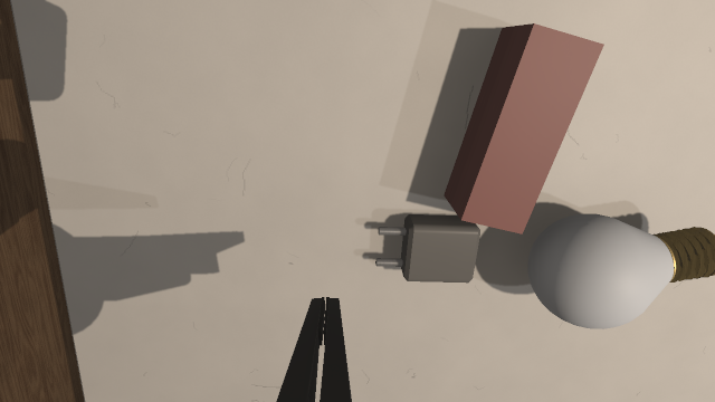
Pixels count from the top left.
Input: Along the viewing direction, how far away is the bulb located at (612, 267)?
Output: 183 mm
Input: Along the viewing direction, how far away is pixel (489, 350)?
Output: 263 mm
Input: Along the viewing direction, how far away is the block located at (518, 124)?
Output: 177 mm
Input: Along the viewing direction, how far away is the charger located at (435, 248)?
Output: 214 mm
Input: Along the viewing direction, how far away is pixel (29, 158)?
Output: 578 mm
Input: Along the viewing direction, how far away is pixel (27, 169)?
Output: 575 mm
